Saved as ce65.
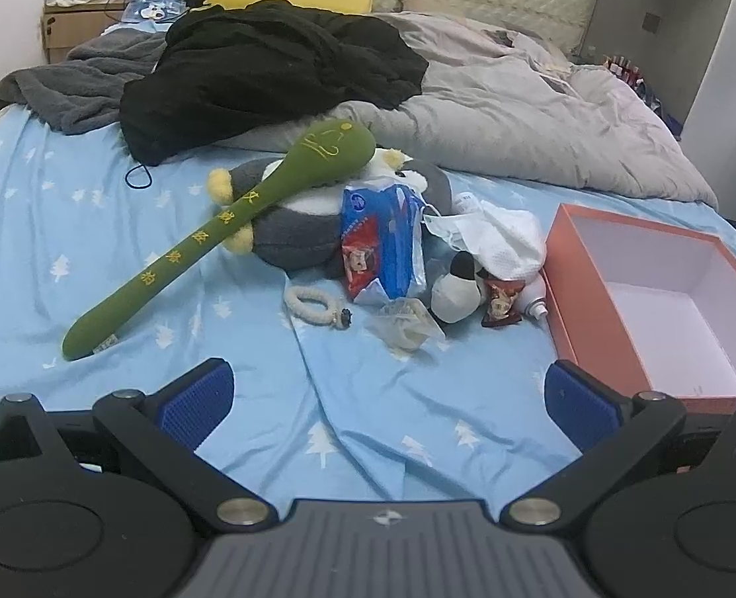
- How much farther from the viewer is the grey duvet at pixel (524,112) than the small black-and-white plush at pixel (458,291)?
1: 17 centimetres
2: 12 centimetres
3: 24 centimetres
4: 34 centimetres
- 4
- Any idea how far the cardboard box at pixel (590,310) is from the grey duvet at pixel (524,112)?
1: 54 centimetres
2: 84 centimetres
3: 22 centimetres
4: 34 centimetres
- 1
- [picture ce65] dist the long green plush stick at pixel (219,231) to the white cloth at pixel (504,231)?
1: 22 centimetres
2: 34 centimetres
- 2
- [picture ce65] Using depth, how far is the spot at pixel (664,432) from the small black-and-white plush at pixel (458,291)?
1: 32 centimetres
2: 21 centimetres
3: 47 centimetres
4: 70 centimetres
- 3
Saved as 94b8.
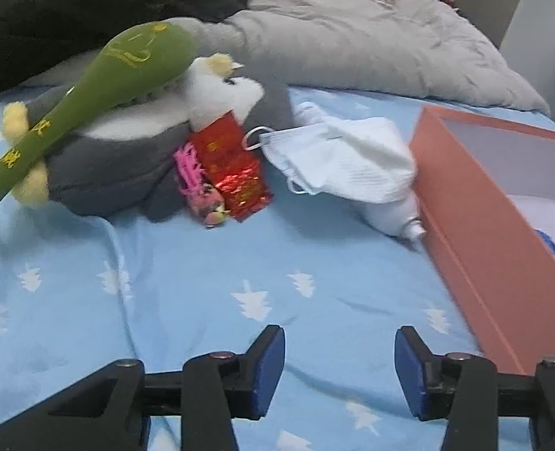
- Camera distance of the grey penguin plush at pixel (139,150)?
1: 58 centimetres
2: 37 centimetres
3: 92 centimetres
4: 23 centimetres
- 2
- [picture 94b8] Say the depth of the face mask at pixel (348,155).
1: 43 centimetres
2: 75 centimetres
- 1
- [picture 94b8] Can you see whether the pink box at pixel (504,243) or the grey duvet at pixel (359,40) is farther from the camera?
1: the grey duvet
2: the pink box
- 1
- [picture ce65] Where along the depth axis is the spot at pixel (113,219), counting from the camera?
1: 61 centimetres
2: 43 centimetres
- 1
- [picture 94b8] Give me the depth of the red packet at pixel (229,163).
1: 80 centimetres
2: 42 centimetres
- 2
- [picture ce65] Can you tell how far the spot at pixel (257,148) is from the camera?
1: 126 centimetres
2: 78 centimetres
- 2
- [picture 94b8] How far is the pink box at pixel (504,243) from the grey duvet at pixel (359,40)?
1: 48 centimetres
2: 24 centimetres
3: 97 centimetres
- 1
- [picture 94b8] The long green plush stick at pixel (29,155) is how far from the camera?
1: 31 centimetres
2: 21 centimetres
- 1
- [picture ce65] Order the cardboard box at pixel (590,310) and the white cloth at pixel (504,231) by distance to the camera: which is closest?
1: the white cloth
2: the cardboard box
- 2
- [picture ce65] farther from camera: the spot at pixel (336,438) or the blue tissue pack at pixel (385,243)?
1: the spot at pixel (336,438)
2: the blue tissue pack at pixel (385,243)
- 2
